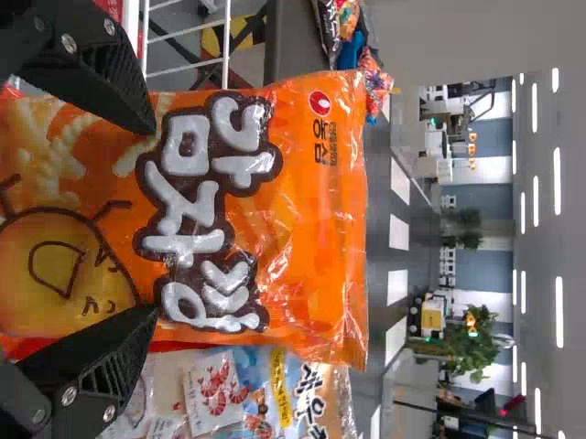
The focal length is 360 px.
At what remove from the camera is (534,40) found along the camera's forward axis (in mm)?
1470

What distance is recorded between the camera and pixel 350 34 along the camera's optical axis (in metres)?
1.189

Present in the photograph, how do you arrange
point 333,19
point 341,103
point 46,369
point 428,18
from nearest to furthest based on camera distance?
1. point 46,369
2. point 341,103
3. point 333,19
4. point 428,18

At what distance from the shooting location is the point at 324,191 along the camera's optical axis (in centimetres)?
17.2

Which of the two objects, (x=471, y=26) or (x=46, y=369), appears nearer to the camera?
(x=46, y=369)

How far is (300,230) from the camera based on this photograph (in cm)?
16.4

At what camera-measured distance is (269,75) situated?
0.870 metres

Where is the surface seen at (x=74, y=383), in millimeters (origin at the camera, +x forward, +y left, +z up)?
(112, 70, -53)

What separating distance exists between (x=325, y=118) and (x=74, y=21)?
0.107 metres

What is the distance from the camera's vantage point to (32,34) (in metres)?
0.099

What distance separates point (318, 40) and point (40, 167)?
1.060m

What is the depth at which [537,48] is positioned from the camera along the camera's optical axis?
4.967ft

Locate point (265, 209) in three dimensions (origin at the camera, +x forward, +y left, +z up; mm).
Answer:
(160, 14, 3)

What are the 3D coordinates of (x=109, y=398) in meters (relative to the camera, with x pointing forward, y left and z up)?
(0.130, 0.068, -0.066)

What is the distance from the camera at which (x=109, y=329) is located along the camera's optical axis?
0.466ft

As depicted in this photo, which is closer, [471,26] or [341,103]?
[341,103]

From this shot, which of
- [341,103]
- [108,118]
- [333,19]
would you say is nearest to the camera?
[108,118]

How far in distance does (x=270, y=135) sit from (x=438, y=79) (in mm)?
1928

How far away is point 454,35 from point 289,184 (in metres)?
1.676

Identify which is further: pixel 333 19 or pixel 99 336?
pixel 333 19

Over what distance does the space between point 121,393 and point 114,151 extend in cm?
10.7

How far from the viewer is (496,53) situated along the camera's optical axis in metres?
1.573

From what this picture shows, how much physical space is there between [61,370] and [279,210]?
0.097 metres
